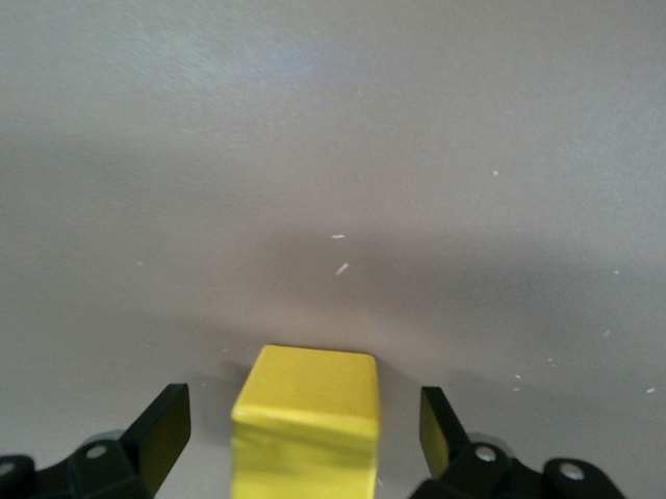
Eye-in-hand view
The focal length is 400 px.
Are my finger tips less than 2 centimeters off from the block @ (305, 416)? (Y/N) N
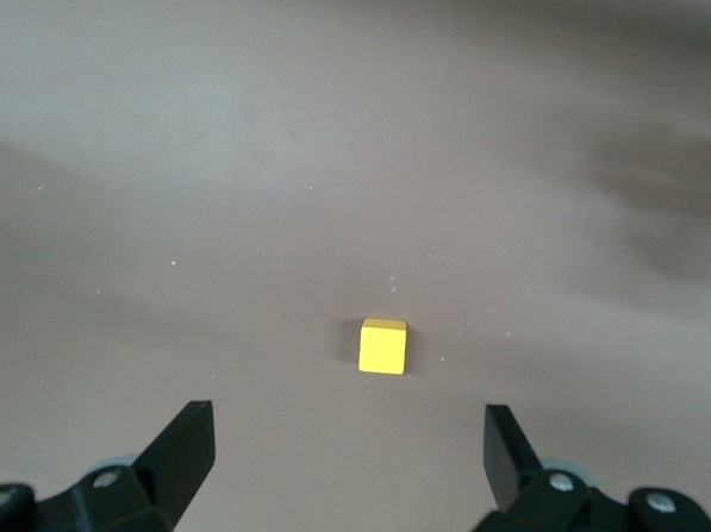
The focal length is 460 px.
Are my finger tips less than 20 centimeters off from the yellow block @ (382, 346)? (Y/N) N
